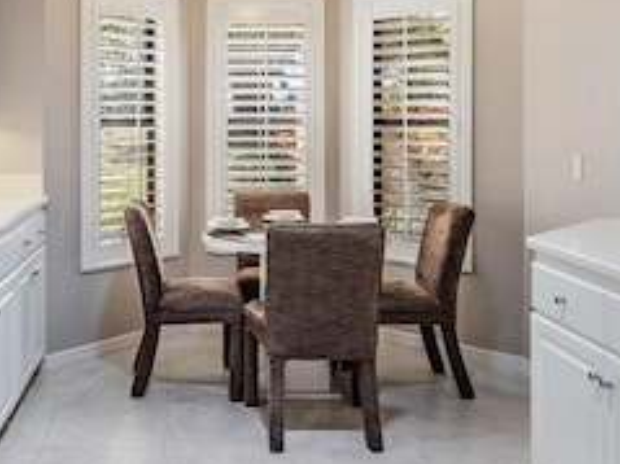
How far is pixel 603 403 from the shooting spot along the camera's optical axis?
2.30 metres

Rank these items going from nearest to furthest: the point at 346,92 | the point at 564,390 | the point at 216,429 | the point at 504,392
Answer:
the point at 564,390
the point at 216,429
the point at 504,392
the point at 346,92

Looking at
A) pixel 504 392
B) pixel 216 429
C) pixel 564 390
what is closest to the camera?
pixel 564 390

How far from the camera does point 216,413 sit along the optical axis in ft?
12.0

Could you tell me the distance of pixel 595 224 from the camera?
120 inches

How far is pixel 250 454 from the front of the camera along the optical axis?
3232mm

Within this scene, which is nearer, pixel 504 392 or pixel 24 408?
pixel 24 408

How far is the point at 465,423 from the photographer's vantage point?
374 cm

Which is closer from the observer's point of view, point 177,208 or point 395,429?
point 395,429

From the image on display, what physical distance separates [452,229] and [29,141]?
7.58 ft

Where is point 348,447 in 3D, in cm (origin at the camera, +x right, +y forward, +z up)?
(14, 338, -90)

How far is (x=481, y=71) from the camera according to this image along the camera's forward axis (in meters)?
4.63

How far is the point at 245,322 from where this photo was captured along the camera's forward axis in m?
3.65

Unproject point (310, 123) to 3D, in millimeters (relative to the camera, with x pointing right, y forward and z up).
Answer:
(-25, 5086, 739)

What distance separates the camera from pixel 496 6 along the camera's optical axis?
4535 millimetres

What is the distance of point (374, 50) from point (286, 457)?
2.75m

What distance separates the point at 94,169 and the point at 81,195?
0.18 metres

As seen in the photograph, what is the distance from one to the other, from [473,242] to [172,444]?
91.1 inches

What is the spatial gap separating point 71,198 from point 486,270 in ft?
8.12

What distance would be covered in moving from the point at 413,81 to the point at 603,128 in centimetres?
157

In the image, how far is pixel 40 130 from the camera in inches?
158

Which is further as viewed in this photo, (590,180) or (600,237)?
(590,180)

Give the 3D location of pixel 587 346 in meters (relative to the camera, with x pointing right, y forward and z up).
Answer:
(0.76, 2.36, -0.31)
